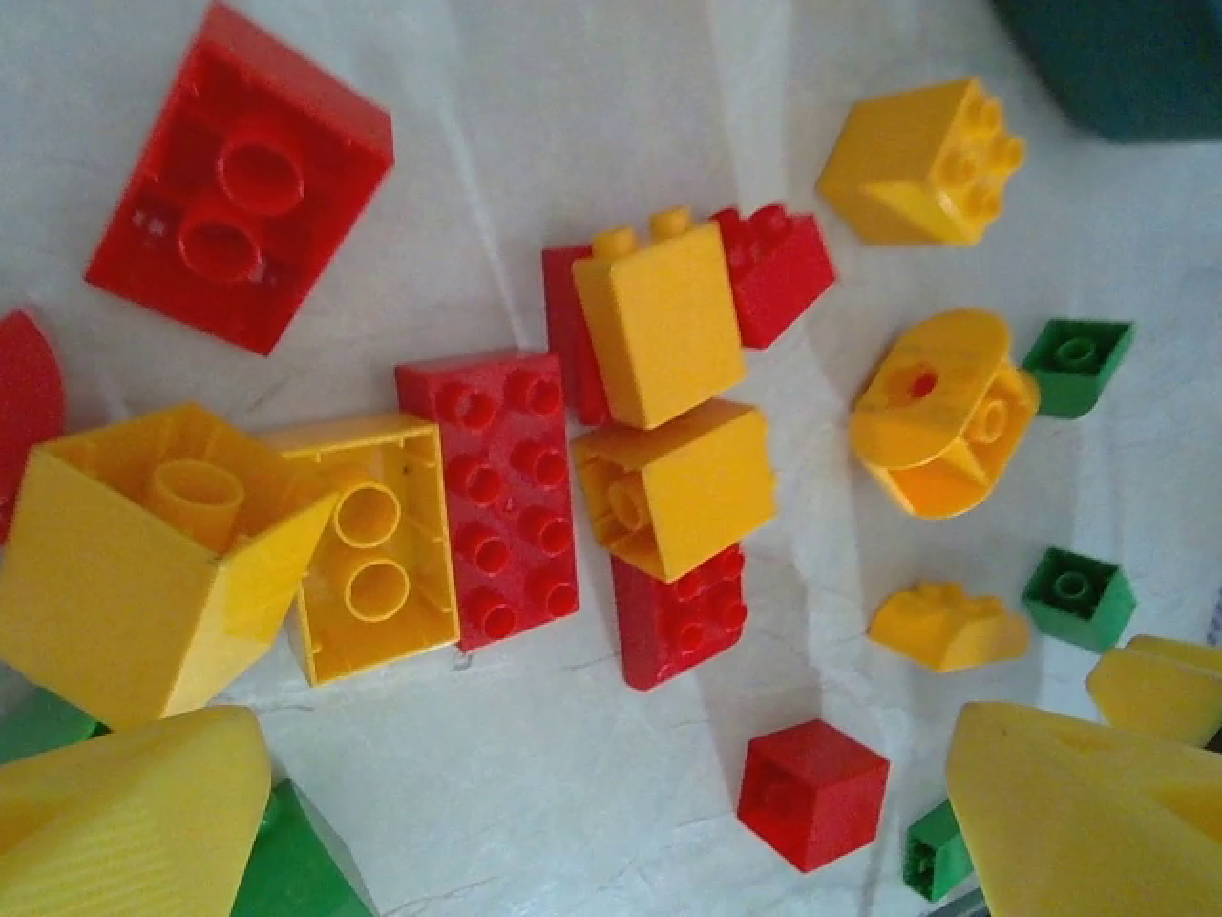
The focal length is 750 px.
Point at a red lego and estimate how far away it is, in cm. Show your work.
Pixel: (264, 157)
Edges: (182, 322), (311, 64)
Size in the image = √((311 − 182)² + (322 − 64)²) = 288 px
Real size ≈ 5.0 cm
Depth = focal length × real size / size in the image = 750 × 5.0 / 288 = 13.0 cm
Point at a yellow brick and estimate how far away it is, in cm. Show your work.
Pixel: (655, 300)
Edges: (644, 247), (688, 409)
Size in the image = √((688 − 644)² + (409 − 247)²) = 168 px
Real size ≈ 3.8 cm
Depth = focal length × real size / size in the image = 750 × 3.8 / 168 = 17.0 cm
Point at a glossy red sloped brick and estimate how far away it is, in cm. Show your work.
Pixel: (812, 793)
Edges: (800, 868), (824, 723)
Size in the image = √((824 − 800)² + (868 − 723)²) = 147 px
Real size ≈ 5.1 cm
Depth = focal length × real size / size in the image = 750 × 5.1 / 147 = 26.0 cm
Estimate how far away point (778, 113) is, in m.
0.211
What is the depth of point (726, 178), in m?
0.205
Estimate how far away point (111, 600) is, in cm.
10.7
